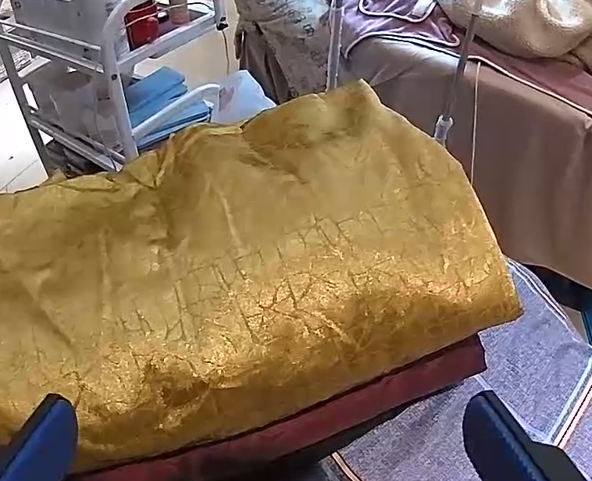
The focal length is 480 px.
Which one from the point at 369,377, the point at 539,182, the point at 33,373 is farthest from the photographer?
the point at 539,182

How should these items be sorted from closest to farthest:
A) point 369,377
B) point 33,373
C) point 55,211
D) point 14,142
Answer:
1. point 33,373
2. point 369,377
3. point 55,211
4. point 14,142

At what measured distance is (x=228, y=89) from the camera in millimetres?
1086

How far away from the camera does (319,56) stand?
4.054 feet

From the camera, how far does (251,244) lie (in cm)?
29.4

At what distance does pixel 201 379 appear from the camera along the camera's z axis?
255 millimetres

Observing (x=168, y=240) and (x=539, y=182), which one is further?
(x=539, y=182)

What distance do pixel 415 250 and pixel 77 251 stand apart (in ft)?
0.751

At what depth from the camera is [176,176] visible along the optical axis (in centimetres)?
36.3

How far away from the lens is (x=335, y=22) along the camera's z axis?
3.080 ft

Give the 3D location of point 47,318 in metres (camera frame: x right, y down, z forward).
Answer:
(-0.154, 0.047, 0.266)

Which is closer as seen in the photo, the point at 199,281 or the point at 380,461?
the point at 199,281

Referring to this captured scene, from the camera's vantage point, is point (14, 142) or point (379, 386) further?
point (14, 142)

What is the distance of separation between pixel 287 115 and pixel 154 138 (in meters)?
0.649

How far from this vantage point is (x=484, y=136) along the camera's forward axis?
0.990 metres

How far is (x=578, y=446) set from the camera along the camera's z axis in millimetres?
385

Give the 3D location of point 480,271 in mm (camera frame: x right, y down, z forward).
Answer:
(125, 20, 307)

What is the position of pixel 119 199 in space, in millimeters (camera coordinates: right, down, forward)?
(-141, -34, 365)

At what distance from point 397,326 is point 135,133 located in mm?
781

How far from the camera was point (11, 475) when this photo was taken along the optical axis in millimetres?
76

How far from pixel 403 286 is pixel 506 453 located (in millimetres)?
196

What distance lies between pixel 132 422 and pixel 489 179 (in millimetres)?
999

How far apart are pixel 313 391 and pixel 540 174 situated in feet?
3.033
